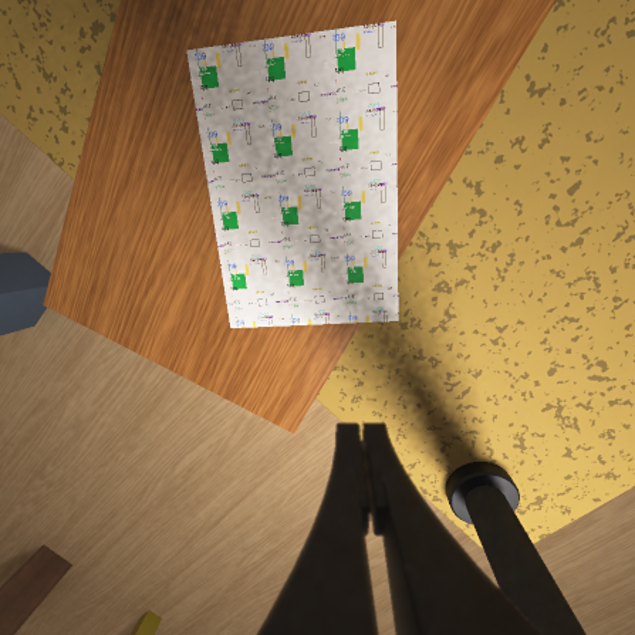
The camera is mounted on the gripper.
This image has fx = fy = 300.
How much distance separates the camera from the spot at (497, 344) in millimeters?
352

Report the depth value at the spot at (13, 588). In millimeters, please.
1649

Estimate depth: the spot at (262, 377). In millimeters, please.
397

Is the spot at (314, 512) less than 720 millimetres out from the lens?
No

